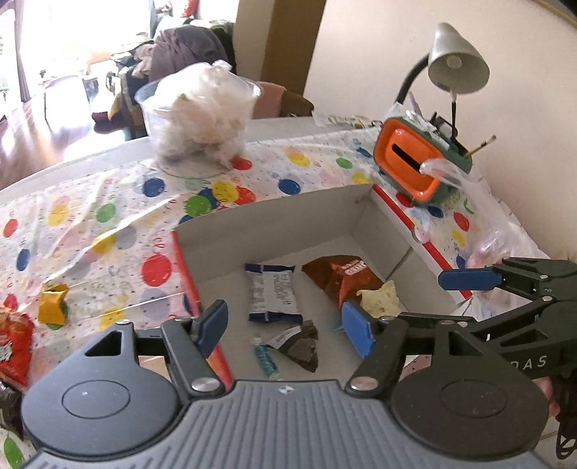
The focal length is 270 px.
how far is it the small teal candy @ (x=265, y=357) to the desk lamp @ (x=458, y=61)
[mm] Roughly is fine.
657
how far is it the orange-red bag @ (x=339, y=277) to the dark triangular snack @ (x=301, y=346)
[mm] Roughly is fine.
97
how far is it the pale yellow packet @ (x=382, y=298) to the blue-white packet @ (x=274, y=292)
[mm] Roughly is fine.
132
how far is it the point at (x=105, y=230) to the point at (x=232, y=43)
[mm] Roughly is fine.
1972
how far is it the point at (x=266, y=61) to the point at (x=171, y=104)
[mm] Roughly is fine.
2051
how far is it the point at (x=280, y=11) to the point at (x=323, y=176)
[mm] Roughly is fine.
1989
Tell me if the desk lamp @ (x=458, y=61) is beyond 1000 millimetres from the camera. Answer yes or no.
No.
